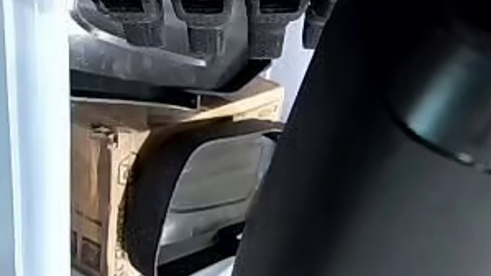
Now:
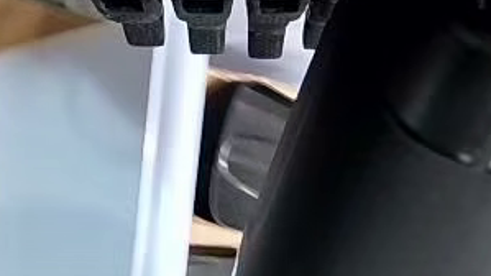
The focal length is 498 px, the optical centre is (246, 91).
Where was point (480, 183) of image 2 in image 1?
on the gripper
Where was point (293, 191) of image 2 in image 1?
on the gripper
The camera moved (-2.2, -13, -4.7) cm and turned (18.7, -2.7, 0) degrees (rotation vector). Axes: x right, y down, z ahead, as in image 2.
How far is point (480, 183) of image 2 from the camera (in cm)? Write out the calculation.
Same point in image 1: it moves with the camera, so can't triangulate
Estimated depth ≈ 5.3 cm
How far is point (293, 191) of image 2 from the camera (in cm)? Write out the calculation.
Same point in image 1: it moves with the camera, so can't triangulate
Estimated depth ≈ 6.2 cm
